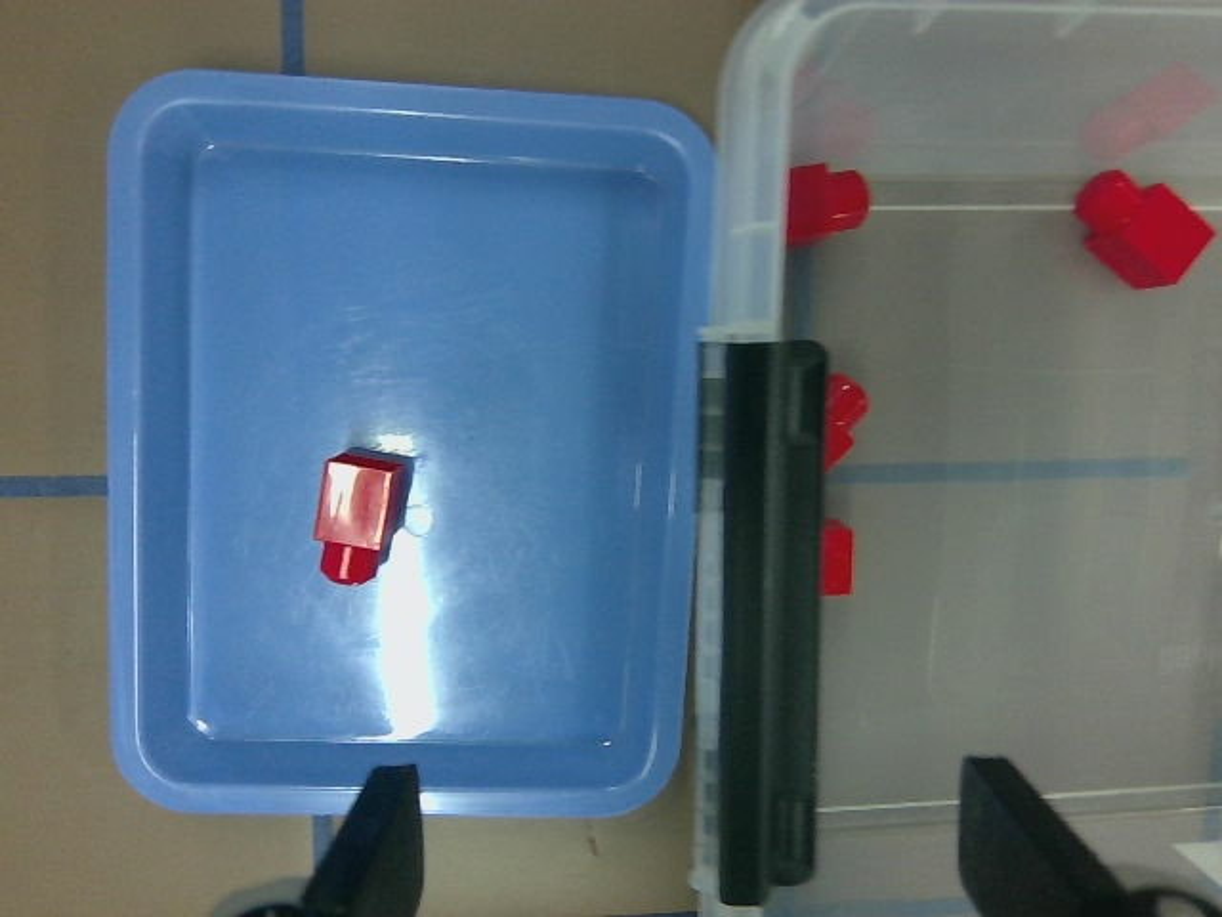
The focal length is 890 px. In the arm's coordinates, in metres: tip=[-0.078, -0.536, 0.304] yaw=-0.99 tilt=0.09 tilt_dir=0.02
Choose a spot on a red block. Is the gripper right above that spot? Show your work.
Red block: pixel (1148, 234)
Where the gripper would land: (619, 557)
Gap right in the picture ≈ 0.246 m
Gap up in the picture ≈ 0.149 m
Picture right, in the arm's axes = (cos(yaw), sin(yaw)) = (cos(-0.99), sin(-0.99)) = (0.549, -0.836)
Picture up, in the arm's axes = (-sin(yaw), cos(yaw)) = (0.836, 0.549)
Move = gap right · picture right + gap up · picture up = 0.246 · (0.549, -0.836) + 0.149 · (0.836, 0.549) = (0.260, -0.124) m
Goal = tip + move = (-0.078, -0.536) + (0.260, -0.124) = (0.182, -0.660) m
Distance to move = √(0.260² + (-0.124)²) = 0.288 m
Lined up (within 0.02 m)? 0.288 ≥ 0.02, so no
